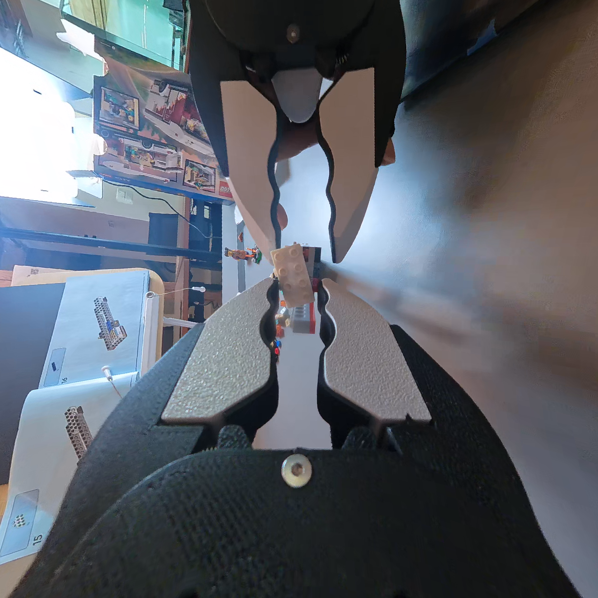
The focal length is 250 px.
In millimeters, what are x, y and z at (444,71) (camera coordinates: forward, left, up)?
(154, -90, 140)

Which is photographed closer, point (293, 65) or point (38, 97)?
point (293, 65)

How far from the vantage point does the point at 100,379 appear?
13.88 inches

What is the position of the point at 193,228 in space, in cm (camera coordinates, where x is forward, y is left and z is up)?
(182.1, 76.7, 51.2)

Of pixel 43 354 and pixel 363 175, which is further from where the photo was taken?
pixel 43 354

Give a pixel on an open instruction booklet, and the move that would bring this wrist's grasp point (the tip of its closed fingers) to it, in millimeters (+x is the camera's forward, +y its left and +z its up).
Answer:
(97, 323), offset (253, 319, -48)

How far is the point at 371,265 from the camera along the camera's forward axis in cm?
20.1

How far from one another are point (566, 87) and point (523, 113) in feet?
0.048

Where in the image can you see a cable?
[168, 203]

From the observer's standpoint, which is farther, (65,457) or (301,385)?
(65,457)

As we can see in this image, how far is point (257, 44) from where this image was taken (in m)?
0.109

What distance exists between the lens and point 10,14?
386.4 centimetres

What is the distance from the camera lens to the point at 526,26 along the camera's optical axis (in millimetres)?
120

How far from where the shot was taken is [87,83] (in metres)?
4.412

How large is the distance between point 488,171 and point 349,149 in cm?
7.5

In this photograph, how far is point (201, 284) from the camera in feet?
5.711

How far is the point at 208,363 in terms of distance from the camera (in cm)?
7.8

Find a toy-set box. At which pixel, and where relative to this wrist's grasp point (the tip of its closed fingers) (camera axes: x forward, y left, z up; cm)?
[152,129], offset (34.2, 28.4, 31.9)

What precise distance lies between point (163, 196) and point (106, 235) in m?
1.135

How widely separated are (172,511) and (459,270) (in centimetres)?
15.9
